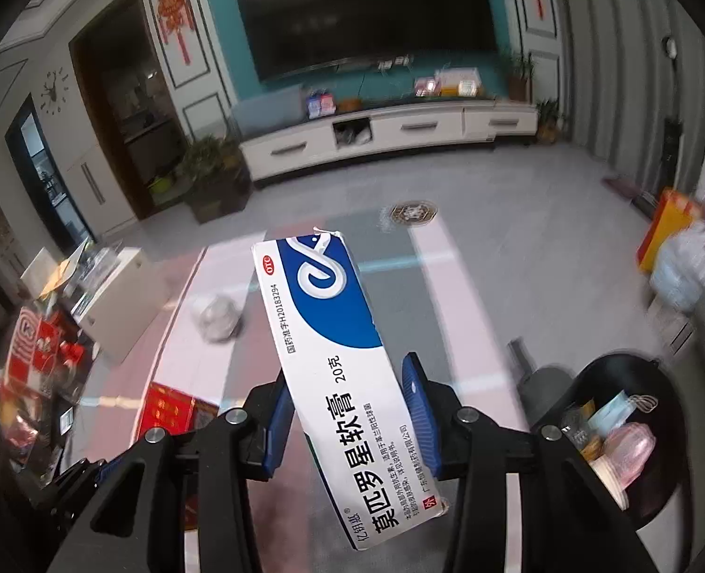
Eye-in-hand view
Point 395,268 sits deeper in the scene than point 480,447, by 356mm.
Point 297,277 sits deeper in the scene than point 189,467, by 53mm.
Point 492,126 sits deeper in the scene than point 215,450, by 1493mm.
